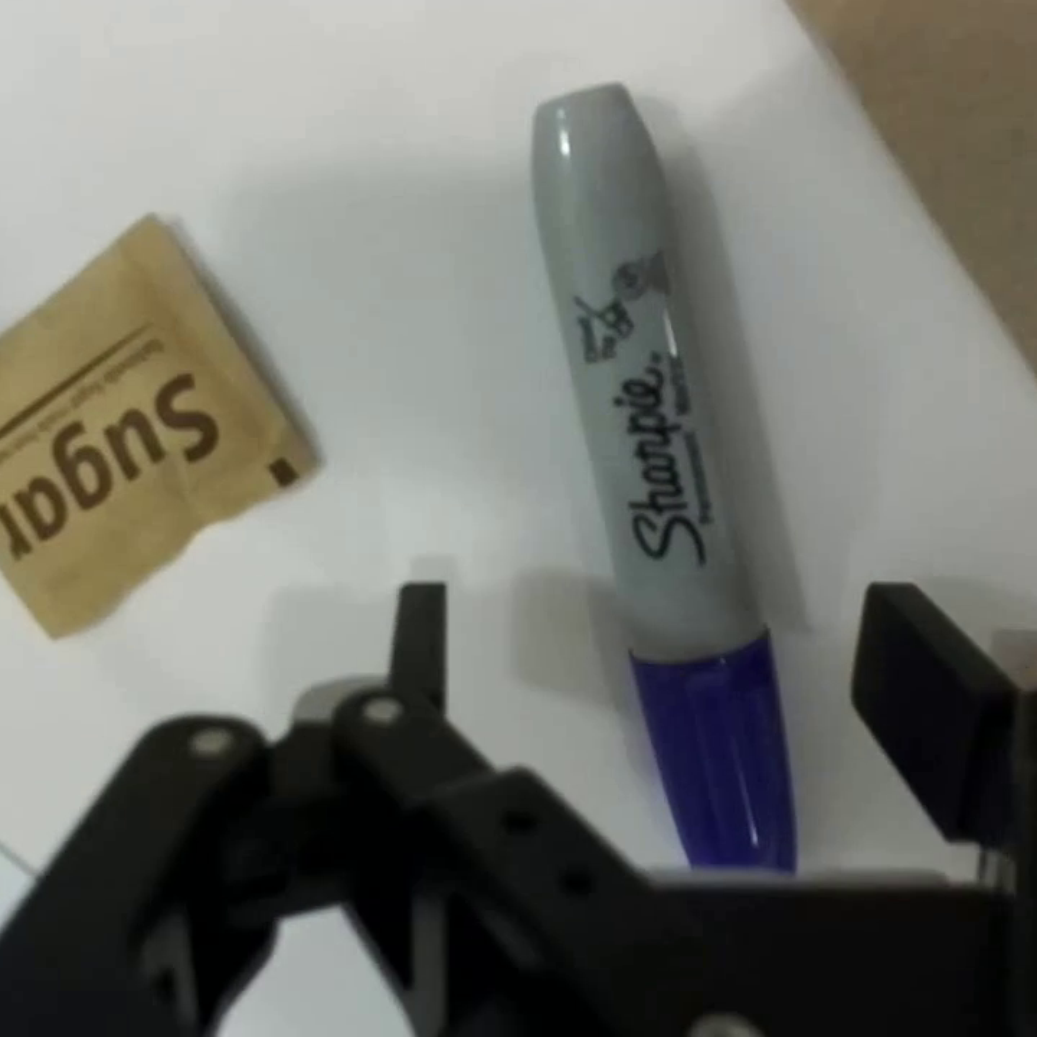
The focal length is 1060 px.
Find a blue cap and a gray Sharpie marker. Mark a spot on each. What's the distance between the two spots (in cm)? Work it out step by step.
Blue cap: at (720, 748), depth: about 17.3 cm
Gray Sharpie marker: at (651, 445), depth: about 16.1 cm
Offset in the image plane: about 5.1 cm
Depth offset = 17.3 - 16.1 = 1.2 cm
Straight-line distance = sqrt(offset in the image plane^2 + depth offset^2) = sqrt(5.1^2 + 1.2^2) = 5.2 cm
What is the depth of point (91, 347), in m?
0.174
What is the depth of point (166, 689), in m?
0.196
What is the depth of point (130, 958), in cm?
8.4
